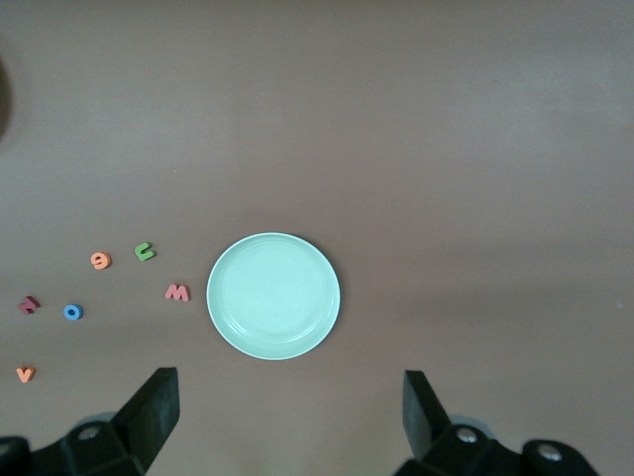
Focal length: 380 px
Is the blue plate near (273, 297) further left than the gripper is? yes
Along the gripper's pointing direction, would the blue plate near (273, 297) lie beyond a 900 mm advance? no
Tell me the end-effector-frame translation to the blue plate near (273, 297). 55 mm left, then 78 mm down, then 421 mm forward
